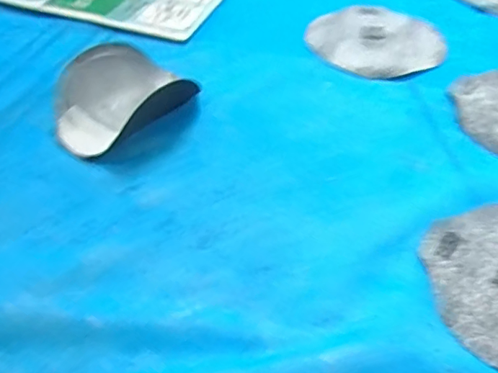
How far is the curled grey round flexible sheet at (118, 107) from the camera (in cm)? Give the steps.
Endpoints: (71, 154), (189, 79)
Physical size ≈ 12.9 cm
Size in pixels = √((189 - 71)² + (154 - 79)²) = 140 px
Focal length ≈ 490 px
Depth = focal length × physical size / size in pixels = 490 × 12.9 / 140 = 45.1 cm
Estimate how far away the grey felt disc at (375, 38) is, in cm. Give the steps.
Endpoints: (311, 21), (439, 64)
Physical size ≈ 15.2 cm
Size in pixels = √((439 - 311)² + (64 - 21)²) = 135 px
Depth = focal length × physical size / size in pixels = 490 × 15.2 / 135 = 55.2 cm
